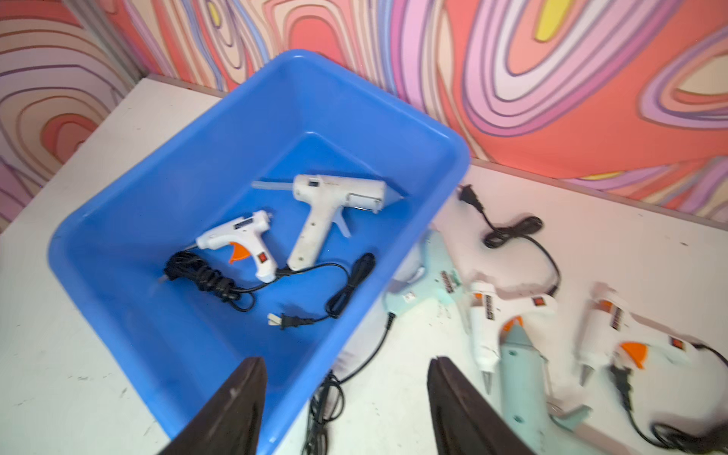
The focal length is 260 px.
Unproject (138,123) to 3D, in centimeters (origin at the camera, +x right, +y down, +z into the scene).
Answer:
(-42.0, -19.1, 50.2)

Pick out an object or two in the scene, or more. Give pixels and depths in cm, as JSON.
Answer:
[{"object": "mint glue gun", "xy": [523, 376], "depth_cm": 28.9}]

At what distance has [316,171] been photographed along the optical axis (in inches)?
17.55

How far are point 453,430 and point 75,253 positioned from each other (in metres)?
0.379

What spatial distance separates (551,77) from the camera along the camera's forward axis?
13.67 inches

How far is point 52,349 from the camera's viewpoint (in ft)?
1.127

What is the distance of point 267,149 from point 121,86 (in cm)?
43.4

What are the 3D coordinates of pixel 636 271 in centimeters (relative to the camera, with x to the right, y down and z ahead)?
(42.0, 6.1, 37.4)

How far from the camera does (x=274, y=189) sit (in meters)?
0.429

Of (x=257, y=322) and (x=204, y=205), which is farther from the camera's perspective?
(x=204, y=205)

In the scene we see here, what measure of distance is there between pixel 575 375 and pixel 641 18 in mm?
391

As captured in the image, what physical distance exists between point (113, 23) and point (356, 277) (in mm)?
673

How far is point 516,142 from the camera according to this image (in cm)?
43.6

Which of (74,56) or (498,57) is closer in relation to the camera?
(498,57)

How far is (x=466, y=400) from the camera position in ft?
0.228

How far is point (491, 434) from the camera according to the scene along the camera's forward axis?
0.198 ft

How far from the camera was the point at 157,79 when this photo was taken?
56.8 centimetres

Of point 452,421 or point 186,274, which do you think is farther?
point 186,274
